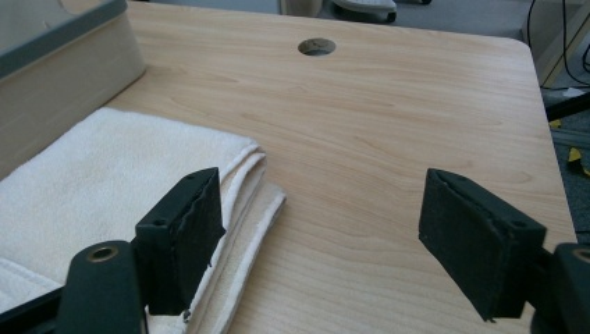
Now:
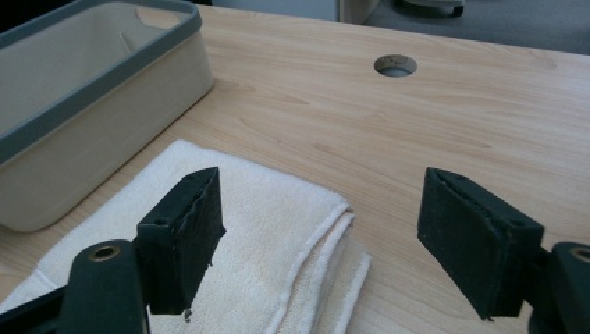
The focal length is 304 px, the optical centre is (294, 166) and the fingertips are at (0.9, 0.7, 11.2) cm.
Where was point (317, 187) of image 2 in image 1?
[231, 134]
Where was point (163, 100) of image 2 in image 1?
[90, 80]
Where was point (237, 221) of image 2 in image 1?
[159, 169]
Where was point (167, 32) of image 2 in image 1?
[89, 11]
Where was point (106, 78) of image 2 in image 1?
[21, 51]
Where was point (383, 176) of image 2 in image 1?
[302, 134]
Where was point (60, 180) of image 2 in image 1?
out of view
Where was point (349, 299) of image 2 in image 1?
[262, 225]
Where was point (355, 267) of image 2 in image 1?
[269, 201]
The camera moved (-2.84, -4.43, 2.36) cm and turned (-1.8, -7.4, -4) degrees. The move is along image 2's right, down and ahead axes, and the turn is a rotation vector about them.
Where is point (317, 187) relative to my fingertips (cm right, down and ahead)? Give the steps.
In image 1: (231, 134)
Lens distortion: small
Corrected for the turn = (231, 134) rotated by (1.8, 7.4, 4) degrees = (274, 122)
Disparity in y = 122 - 187 = -65 px
Pixels from centre = 122 - 166 = -44 px
Depth = (focal length * move down - pixels from centre * move ahead) / disparity = (304 * (-4.43) - (-44) * 2.36) / (-65) = (-1346.72 - (-103.84)) / (-65) = -1242.88 / (-65) = 19.1 cm
Right of the camera = (x - centre x) * depth / focal length = (317 - 294) * 19.1 / 304 = 1.4 cm
Down from the camera = (y - centre y) * depth / focal length = (187 - 166) * 19.1 / 304 = 1.3 cm
From the fingertips = (right, down, depth) - fingertips = (1.4, 1.3, 19.1) - (0.9, 0.7, 11.2) = (0.5, 0.6, 7.9) cm
If I closed now, would that point be between the fingertips? no
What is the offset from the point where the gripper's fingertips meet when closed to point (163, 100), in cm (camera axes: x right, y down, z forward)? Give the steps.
In image 1: (90, 80)
Lens distortion: small
Corrected for the turn = (90, 80) rotated by (1.8, 7.4, 4) degrees = (147, 64)
Disparity in y = 64 - 100 = -36 px
Pixels from centre = 64 - 166 = -102 px
Depth = (focal length * move down - pixels from centre * move ahead) / disparity = (304 * (-4.43) - (-102) * 2.36) / (-36) = (-1346.72 - (-240.72)) / (-36) = -1106 / (-36) = 30.7 cm
Right of the camera = (x - centre x) * depth / focal length = (163 - 294) * 30.7 / 304 = -13.2 cm
Down from the camera = (y - centre y) * depth / focal length = (100 - 166) * 30.7 / 304 = -6.7 cm
From the fingertips = (right, down, depth) - fingertips = (-13.2, -6.7, 30.7) - (0.9, 0.7, 11.2) = (-14.1, -7.4, 19.5) cm
If I closed now, would that point be between the fingertips? no
